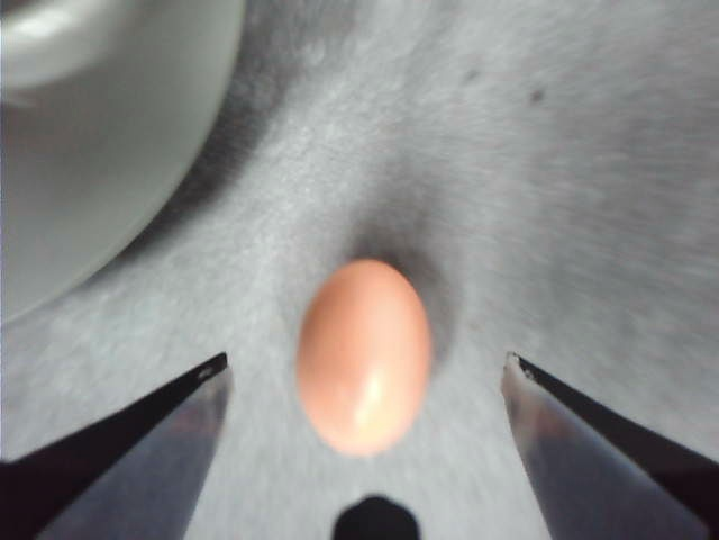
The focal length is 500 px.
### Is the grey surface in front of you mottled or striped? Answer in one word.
Mottled

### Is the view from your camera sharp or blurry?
The view is rather blurry, with soft edges and little fine detail.

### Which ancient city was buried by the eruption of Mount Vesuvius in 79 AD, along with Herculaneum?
Pompeii was buried by that eruption.

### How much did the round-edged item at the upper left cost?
I can't tell from the photo.

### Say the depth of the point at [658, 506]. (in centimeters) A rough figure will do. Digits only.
8

